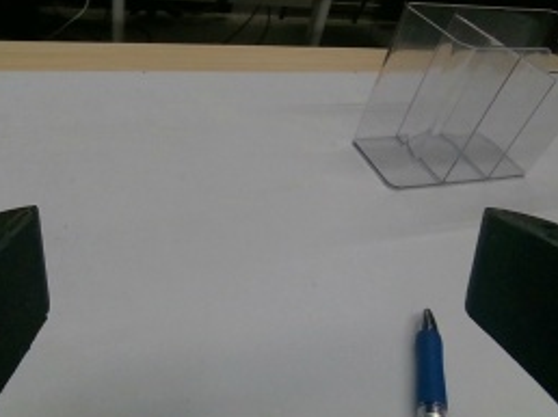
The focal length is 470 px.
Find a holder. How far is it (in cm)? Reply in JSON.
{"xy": [483, 87], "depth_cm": 27.7}
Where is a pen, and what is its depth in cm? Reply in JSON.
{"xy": [429, 346], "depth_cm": 21.5}
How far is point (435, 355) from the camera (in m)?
0.212
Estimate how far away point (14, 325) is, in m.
0.077
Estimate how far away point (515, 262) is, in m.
0.092
